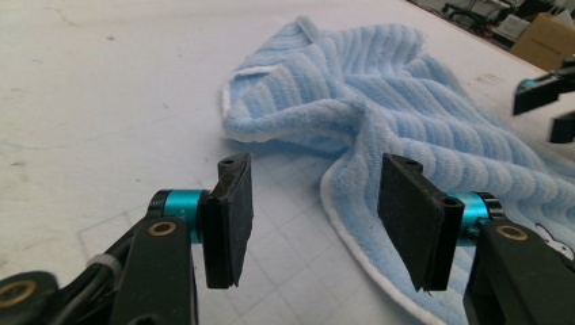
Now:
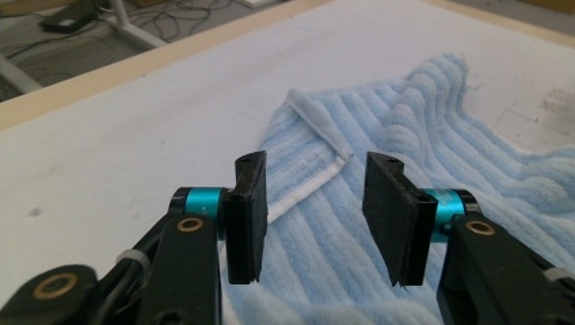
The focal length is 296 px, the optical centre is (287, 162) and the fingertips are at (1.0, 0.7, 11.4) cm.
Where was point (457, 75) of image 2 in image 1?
[412, 36]
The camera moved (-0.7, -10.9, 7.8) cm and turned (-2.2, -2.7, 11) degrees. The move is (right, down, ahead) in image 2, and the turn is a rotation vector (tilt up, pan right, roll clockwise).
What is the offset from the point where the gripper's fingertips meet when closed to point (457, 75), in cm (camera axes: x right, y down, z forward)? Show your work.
Same point in image 1: (412, 36)
Lens distortion: small
With the camera's turn undone = (412, 36) rotated by (2.2, 2.7, -11) degrees = (403, -4)
Parallax in y = -4 - 75 = -79 px
Pixels from centre = -4 - 162 = -166 px
Depth = (focal length · move down - pixels from centre · move ahead) / parallax = (296 · (-10.9) - (-166) · 7.8) / (-79) = (-3226.4 - (-1294.8)) / (-79) = -1931.6 / (-79) = 24.5 cm
Right of the camera ≈ 14.2 cm
Down from the camera ≈ -7.4 cm
Offset = (right, down, depth) - fingertips = (14.2, -7.4, 24.5) - (1.0, 0.7, 11.4) = (13.2, -8.1, 13.1) cm
Between the fingers? no
